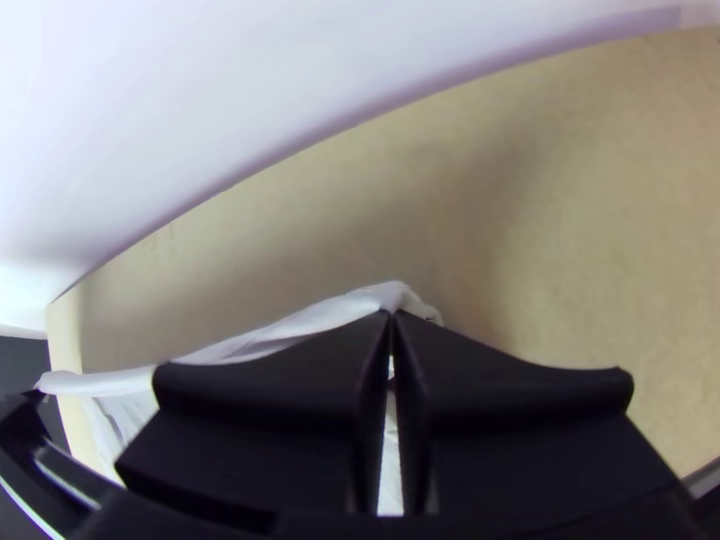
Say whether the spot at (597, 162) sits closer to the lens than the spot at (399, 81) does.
Yes.
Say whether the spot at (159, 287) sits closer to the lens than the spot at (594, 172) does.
No.
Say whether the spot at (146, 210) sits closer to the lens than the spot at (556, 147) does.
No.
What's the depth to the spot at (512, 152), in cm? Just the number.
18.7
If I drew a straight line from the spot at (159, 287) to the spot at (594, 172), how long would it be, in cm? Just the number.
38.8
